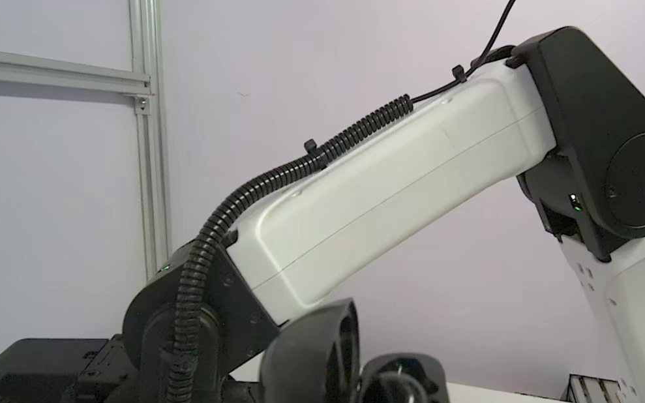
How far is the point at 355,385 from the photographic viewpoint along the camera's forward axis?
3.39 inches

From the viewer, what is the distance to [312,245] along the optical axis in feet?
0.747

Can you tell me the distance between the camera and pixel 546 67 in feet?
0.667

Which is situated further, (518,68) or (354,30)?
(354,30)

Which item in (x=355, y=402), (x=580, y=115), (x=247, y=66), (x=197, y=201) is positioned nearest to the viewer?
(x=355, y=402)

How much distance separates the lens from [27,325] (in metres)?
0.660

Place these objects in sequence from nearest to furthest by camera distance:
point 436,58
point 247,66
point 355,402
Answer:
point 355,402 < point 436,58 < point 247,66

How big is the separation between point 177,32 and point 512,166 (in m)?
0.684

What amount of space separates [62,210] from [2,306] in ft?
0.437

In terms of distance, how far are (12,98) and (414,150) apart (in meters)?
0.579

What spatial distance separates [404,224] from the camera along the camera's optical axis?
0.230 metres

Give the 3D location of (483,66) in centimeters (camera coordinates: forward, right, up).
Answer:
(23.7, 9.1, 7.1)

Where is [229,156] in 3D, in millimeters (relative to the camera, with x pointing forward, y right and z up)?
(787, -145, 68)

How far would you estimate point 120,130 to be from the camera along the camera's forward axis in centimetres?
78.0

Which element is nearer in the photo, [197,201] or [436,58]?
[436,58]

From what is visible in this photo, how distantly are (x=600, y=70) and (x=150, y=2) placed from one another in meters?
0.730

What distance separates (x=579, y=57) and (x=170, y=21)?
71.0cm

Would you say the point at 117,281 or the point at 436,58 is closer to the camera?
the point at 436,58

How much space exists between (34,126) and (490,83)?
2.028 feet

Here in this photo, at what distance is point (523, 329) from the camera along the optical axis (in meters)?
0.652

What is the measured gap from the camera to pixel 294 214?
22.5 centimetres

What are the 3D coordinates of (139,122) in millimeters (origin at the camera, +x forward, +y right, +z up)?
(802, -285, 117)

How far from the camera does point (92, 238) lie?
74.5 centimetres
